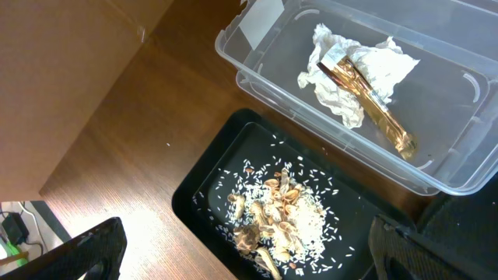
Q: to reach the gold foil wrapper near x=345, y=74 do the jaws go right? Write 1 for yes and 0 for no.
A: 1
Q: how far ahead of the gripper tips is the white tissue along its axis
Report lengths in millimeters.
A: 260
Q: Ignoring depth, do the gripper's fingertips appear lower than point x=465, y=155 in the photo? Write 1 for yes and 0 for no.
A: 1
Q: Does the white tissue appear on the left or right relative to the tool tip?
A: right
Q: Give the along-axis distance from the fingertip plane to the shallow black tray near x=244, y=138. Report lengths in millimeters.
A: 288
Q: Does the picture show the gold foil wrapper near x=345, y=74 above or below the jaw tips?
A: above
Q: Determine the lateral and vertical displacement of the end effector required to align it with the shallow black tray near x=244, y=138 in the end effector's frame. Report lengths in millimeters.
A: left: 8; down: 101
